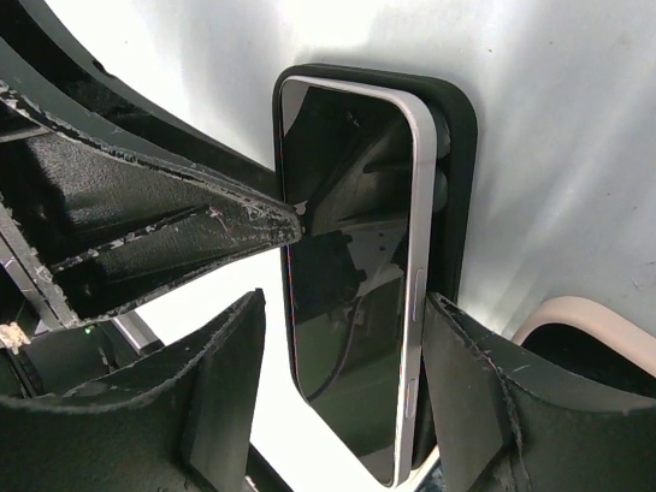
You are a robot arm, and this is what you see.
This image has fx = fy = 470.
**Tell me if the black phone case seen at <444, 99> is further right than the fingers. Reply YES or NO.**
YES

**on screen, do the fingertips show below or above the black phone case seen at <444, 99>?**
In the image, the fingertips are below the black phone case seen at <444, 99>.

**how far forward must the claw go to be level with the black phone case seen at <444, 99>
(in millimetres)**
Around 27 millimetres to go.

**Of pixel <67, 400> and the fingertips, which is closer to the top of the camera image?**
The fingertips are nearer the top of the camera image than pixel <67, 400>.

